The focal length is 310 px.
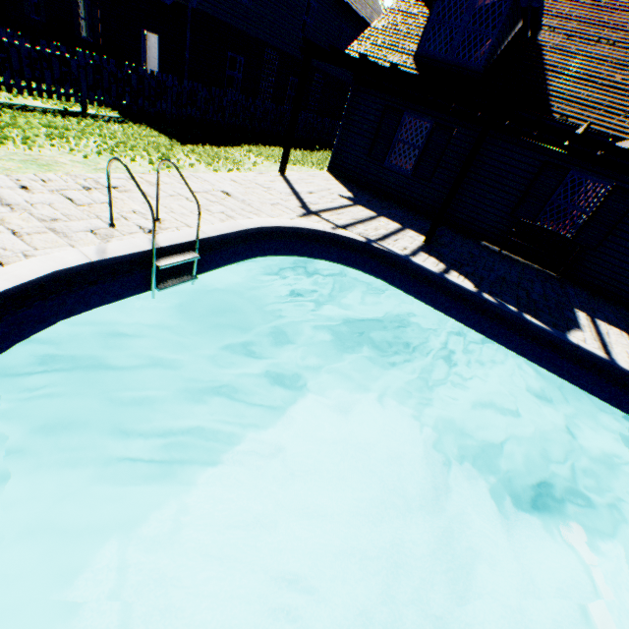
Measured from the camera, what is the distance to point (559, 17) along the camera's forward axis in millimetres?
9617

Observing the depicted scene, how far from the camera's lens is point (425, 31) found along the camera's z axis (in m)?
9.19

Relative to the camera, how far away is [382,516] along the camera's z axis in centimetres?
475

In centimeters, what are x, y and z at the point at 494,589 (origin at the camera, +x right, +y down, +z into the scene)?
(252, 384, 440)

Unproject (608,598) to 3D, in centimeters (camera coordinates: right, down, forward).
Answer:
(424, 408, 453)

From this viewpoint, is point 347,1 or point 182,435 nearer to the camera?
point 182,435

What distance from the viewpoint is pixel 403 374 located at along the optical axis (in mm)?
7590

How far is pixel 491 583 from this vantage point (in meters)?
4.45

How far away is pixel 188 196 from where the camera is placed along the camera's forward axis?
5930 mm

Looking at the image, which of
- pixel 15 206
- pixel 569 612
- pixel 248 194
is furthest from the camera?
pixel 248 194

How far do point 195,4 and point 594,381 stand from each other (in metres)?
18.0

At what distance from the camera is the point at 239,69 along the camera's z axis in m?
15.8

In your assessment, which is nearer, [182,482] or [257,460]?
[182,482]

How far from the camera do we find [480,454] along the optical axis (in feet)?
20.6

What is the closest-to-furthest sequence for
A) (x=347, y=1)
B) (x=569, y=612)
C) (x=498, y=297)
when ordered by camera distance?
(x=569, y=612), (x=498, y=297), (x=347, y=1)

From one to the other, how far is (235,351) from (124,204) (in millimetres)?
3271

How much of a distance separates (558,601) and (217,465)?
5286mm

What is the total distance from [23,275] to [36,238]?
856 mm

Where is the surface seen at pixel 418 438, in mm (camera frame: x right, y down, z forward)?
(2027, 2431, 6148)

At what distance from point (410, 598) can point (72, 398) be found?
5160 mm

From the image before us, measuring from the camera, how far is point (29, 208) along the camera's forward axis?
4023 millimetres

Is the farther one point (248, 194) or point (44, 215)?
point (248, 194)

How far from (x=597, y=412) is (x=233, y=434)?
6.55 metres
